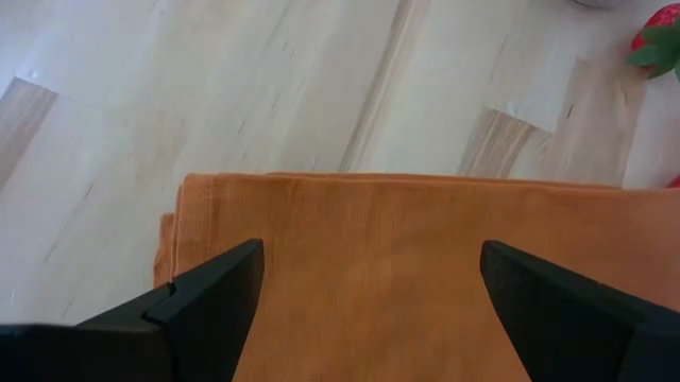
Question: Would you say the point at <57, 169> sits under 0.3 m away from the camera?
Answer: Yep.

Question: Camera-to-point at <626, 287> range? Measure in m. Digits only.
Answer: 0.155

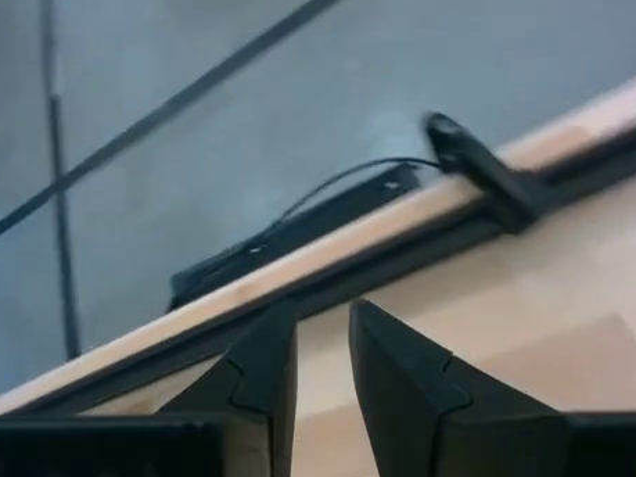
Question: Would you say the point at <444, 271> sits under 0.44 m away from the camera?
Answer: Yep.

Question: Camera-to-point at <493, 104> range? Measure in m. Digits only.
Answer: 1.167

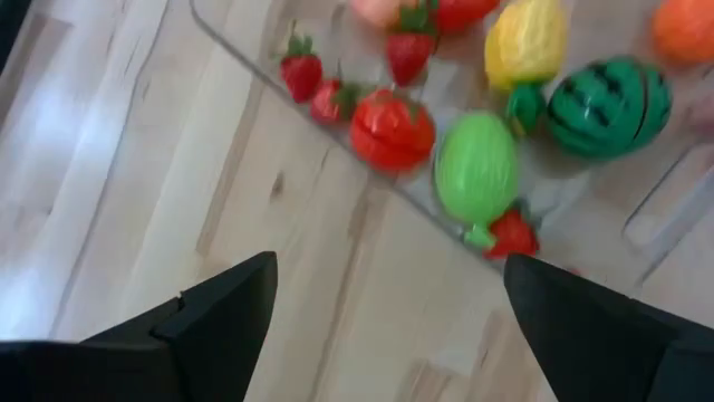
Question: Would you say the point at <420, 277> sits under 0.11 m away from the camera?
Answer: Nope.

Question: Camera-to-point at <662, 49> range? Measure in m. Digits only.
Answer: 0.249

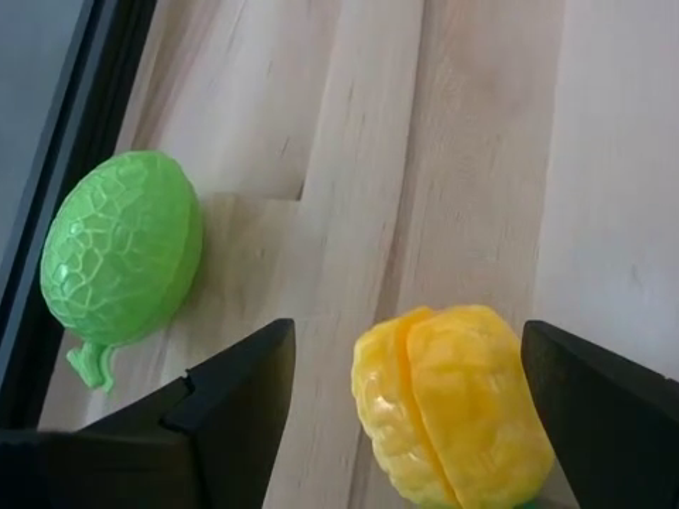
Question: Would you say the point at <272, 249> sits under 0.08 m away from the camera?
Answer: Nope.

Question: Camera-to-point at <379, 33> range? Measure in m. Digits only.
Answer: 0.184

